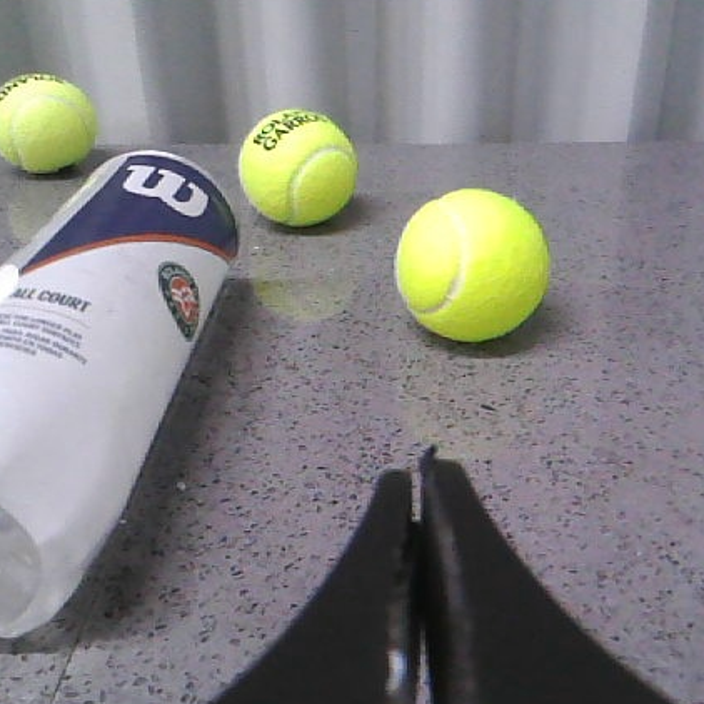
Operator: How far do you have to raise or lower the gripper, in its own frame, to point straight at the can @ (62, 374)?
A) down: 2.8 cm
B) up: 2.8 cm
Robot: A) down: 2.8 cm
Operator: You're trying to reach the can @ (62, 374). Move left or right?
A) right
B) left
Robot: B) left
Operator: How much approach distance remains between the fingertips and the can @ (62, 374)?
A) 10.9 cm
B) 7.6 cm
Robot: A) 10.9 cm
